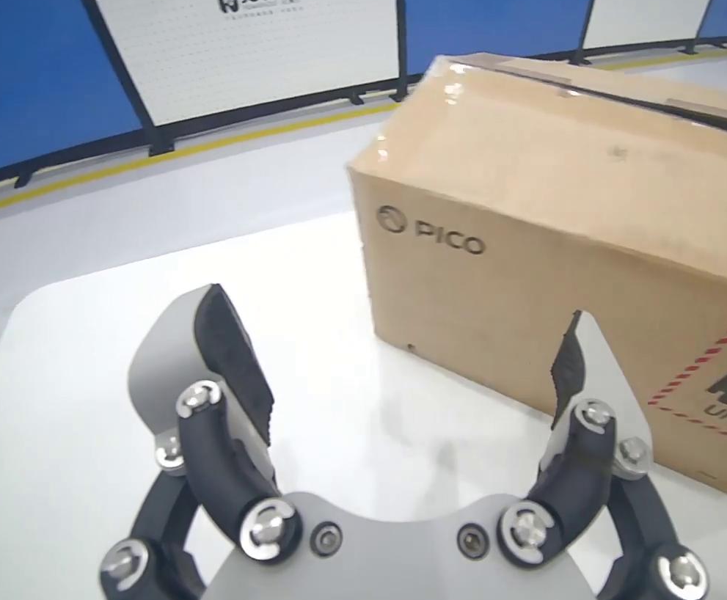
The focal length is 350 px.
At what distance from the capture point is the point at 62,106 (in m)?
1.732

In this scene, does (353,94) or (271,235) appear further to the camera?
(353,94)

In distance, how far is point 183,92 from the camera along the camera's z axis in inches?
73.80

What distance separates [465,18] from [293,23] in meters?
1.054

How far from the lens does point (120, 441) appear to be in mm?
279

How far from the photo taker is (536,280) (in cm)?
16.9

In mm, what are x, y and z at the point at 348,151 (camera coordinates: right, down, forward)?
(-75, -775, 1818)

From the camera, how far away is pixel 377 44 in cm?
199.0

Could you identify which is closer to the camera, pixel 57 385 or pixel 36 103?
pixel 57 385

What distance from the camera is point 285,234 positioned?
42.6 cm

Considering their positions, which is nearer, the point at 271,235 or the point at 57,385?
the point at 57,385

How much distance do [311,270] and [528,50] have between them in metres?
2.829

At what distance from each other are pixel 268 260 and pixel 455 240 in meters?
0.267

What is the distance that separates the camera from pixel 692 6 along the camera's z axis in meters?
2.339

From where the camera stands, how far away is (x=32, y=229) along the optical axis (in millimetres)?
1600

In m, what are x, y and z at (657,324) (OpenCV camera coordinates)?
(0.138, 0.012, 0.149)

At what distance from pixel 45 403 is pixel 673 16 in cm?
421.8

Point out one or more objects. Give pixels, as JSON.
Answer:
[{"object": "brown cardboard box", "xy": [580, 215]}]
